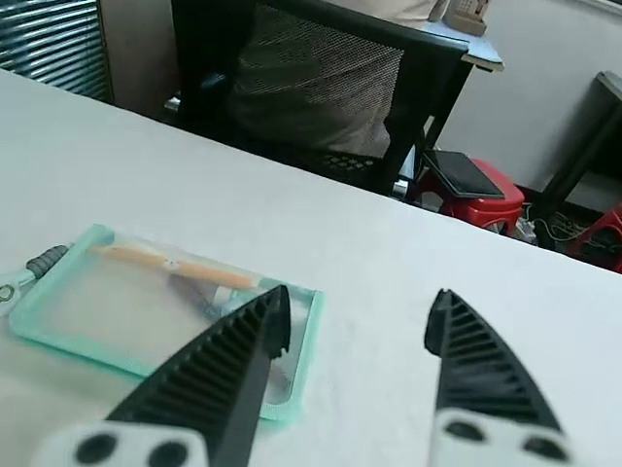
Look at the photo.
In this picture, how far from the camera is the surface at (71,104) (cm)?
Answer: 53.8
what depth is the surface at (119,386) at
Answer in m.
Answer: 0.306
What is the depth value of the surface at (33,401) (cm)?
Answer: 28.2
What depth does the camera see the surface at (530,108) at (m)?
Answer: 2.060
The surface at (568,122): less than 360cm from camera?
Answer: Yes
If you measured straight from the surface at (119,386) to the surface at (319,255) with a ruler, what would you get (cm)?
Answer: 22.2
